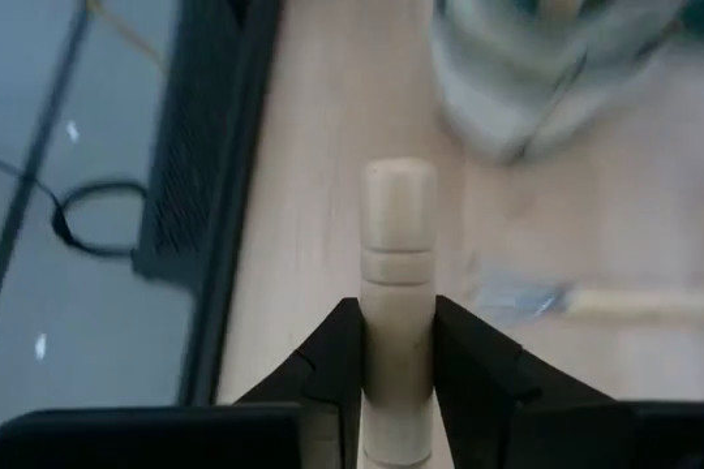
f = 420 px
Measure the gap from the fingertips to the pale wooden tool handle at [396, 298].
roughly 22 millimetres

